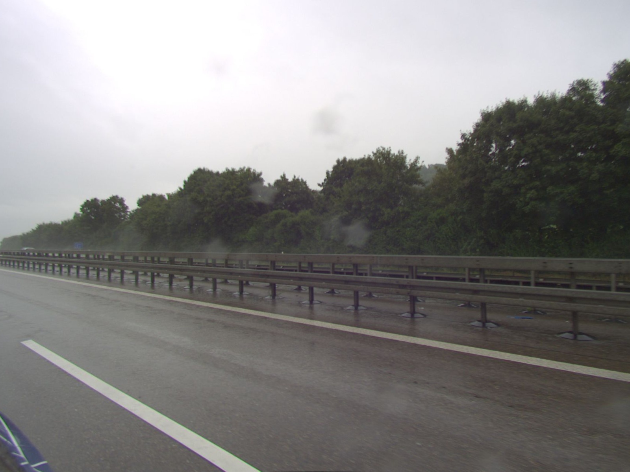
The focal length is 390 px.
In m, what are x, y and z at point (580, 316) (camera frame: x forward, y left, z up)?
(5.34, -3.62, -1.07)

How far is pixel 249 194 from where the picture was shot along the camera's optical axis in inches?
1979

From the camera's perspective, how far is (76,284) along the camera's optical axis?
15.1m

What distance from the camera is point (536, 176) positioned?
27.7 m

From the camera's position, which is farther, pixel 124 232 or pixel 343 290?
pixel 124 232

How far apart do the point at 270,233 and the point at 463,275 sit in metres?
36.2

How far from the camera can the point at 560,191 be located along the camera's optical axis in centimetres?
2405

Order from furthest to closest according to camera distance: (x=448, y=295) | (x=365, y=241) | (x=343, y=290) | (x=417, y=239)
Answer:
(x=365, y=241)
(x=417, y=239)
(x=343, y=290)
(x=448, y=295)

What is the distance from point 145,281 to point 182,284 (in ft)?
10.2

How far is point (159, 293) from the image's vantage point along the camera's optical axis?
471 inches

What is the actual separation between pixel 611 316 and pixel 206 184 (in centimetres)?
5379

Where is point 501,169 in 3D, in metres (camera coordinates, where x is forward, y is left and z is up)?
(26.62, -12.73, 4.42)

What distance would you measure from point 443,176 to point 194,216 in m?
34.1

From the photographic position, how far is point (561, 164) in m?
24.7

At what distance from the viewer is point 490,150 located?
1121 inches

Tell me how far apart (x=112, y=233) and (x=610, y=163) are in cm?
7586

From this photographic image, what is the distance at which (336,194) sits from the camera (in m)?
37.7

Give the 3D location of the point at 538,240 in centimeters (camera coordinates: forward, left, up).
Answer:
(2650, -1511, -29)

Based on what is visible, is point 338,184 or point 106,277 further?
point 338,184

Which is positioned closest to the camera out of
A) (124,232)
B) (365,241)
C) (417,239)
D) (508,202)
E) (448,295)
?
(448,295)

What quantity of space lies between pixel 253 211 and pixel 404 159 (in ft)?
70.0

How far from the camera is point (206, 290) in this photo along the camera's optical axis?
12.4 meters

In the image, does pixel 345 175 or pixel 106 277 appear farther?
pixel 345 175
